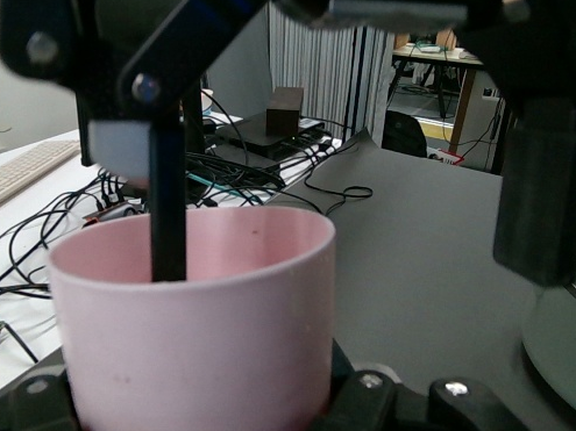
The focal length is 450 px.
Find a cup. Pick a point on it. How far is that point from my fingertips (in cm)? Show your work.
Where the fingertips would meet: at (218, 355), depth ≈ 16.4 cm
Cup: at (198, 343), depth ≈ 8.3 cm
Forward = object depth − fingertip depth = 8.3 − 16.4 = -8.1 cm
Right of the fingertips ≈ 0.1 cm
Down from the fingertips ≈ -3.3 cm
Straight-line distance = √(forward² + right² + down²) = √((-8.1)² + 0.1² + (-3.3)²) = 8.7 cm
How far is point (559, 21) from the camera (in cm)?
10.8
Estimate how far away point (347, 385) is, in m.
0.111
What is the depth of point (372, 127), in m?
1.248
